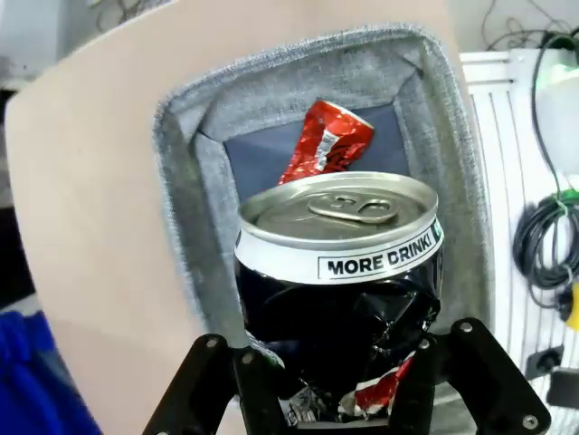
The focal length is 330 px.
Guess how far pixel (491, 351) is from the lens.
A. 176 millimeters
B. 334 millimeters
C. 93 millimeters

C. 93 millimeters

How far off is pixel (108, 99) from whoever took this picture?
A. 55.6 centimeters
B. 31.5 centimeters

B. 31.5 centimeters

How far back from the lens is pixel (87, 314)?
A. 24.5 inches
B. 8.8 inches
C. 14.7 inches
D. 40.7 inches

C. 14.7 inches

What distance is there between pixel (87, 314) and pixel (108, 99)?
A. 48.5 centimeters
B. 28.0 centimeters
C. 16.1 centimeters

B. 28.0 centimeters

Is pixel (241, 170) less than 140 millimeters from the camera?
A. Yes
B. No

B. No

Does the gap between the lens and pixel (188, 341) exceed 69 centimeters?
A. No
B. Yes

A. No

